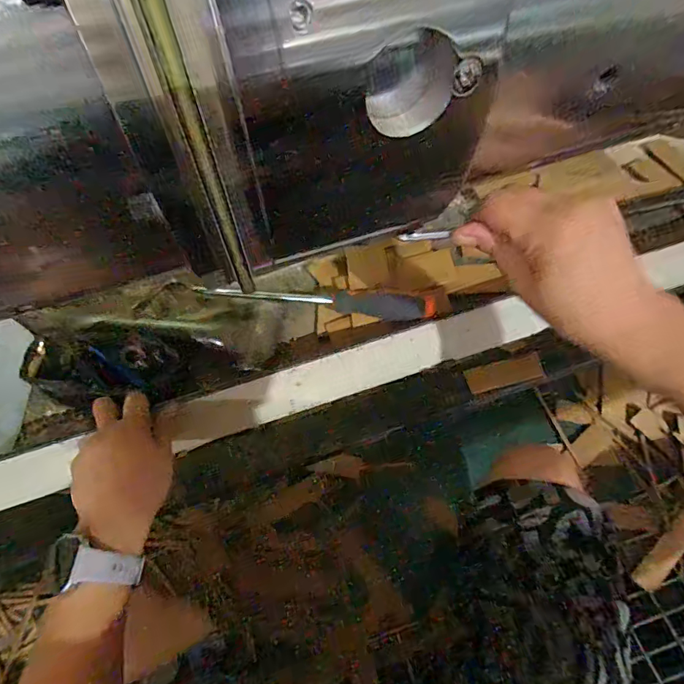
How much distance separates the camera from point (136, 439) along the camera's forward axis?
14.74 inches

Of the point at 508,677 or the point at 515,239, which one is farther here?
the point at 508,677

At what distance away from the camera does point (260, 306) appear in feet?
1.61

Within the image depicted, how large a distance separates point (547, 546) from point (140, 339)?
494 mm

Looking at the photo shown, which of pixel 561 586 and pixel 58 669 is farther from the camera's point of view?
pixel 561 586

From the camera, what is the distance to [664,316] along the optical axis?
266 mm

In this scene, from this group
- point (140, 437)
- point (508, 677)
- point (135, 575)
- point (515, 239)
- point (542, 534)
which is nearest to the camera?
point (515, 239)

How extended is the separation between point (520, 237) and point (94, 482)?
35.3cm

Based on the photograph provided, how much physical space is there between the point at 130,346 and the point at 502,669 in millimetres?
493

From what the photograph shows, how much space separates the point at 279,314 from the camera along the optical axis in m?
0.49

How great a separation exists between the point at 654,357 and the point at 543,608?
0.33m

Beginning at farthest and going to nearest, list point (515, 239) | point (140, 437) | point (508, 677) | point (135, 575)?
point (508, 677)
point (140, 437)
point (135, 575)
point (515, 239)

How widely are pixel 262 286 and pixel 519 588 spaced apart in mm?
439

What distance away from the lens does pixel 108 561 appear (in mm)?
309

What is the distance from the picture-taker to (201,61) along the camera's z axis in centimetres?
13.6

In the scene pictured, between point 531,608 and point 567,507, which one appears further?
point 567,507

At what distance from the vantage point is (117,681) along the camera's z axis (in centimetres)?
29.4

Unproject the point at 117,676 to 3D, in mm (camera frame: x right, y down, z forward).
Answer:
(-156, 232, 295)

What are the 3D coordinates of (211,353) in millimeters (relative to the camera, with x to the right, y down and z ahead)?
(-140, 12, 466)

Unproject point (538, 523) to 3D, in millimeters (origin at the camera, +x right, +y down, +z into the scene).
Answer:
(219, 204, 499)

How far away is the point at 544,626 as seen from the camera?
44.6cm

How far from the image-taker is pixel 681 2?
0.32 metres

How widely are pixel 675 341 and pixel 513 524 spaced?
1.042 feet
